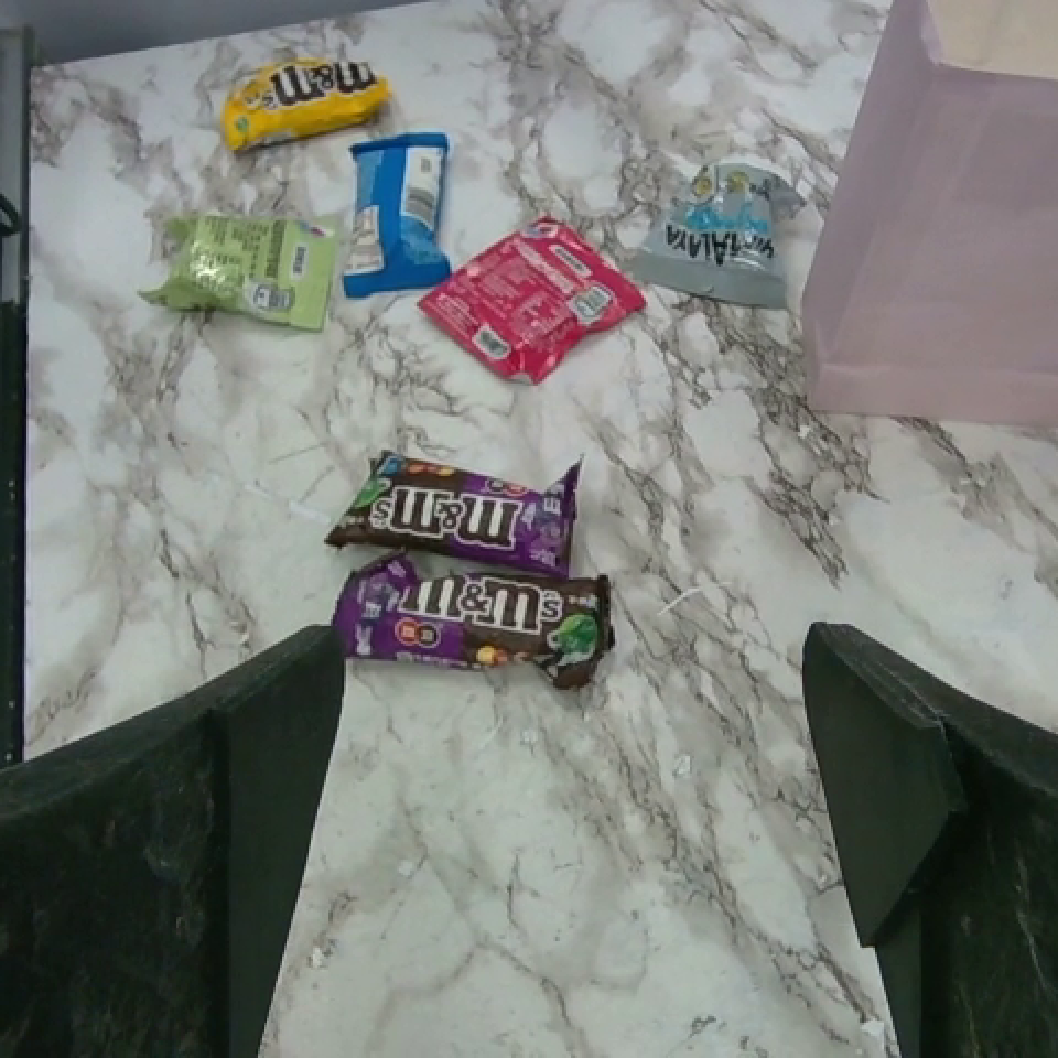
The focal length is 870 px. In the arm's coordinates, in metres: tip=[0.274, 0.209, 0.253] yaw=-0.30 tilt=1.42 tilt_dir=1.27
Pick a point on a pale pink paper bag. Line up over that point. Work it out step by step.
Pale pink paper bag: at (1021, 230)
Where the gripper would land: (578, 876)
Gap right in the image ~ 0.177 m
Gap up in the image ~ 0.219 m
Image right, in the arm's axes = (cos(yaw), sin(yaw)) = (cos(-0.30), sin(-0.30)) = (0.955, -0.296)
Image up, in the arm's axes = (-sin(yaw), cos(yaw)) = (0.296, 0.955)
Move = gap right * image right + gap up * image up = 0.177 * (0.955, -0.296) + 0.219 * (0.296, 0.955) = (0.234, 0.157) m
Target = tip + move = (0.274, 0.209) + (0.234, 0.157) = (0.508, 0.366) m
Length of the move = sqrt(0.234**2 + 0.157**2) = 0.282 m
Lined up to begin with (within 0.02 m)? 0.282 >= 0.02, so no
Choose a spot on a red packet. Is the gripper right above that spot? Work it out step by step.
Red packet: at (532, 296)
Where the gripper would land: (578, 876)
Gap right in the image ~ -0.028 m
Gap up in the image ~ 0.308 m
Image right, in the arm's axes = (cos(yaw), sin(yaw)) = (cos(-0.30), sin(-0.30)) = (0.955, -0.296)
Image up, in the arm's axes = (-sin(yaw), cos(yaw)) = (0.296, 0.955)
Move = gap right * image right + gap up * image up = -0.028 * (0.955, -0.296) + 0.308 * (0.296, 0.955) = (0.064, 0.302) m
Target = tip + move = (0.274, 0.209) + (0.064, 0.302) = (0.338, 0.511) m
Length of the move = sqrt(0.064**2 + 0.302**2) = 0.309 m
Lined up (within 0.02 m)? 0.309 >= 0.02, so no
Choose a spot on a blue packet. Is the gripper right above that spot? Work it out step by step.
Blue packet: at (395, 254)
Where the gripper would land: (578, 876)
Gap right in the image ~ -0.108 m
Gap up in the image ~ 0.334 m
Image right, in the arm's axes = (cos(yaw), sin(yaw)) = (cos(-0.30), sin(-0.30)) = (0.955, -0.296)
Image up, in the arm's axes = (-sin(yaw), cos(yaw)) = (0.296, 0.955)
Move = gap right * image right + gap up * image up = -0.108 * (0.955, -0.296) + 0.334 * (0.296, 0.955) = (-0.004, 0.351) m
Target = tip + move = (0.274, 0.209) + (-0.004, 0.351) = (0.270, 0.560) m
Length of the move = sqrt((-0.004)**2 + 0.351**2) = 0.351 m
Lined up (within 0.02 m)? 0.351 >= 0.02, so no
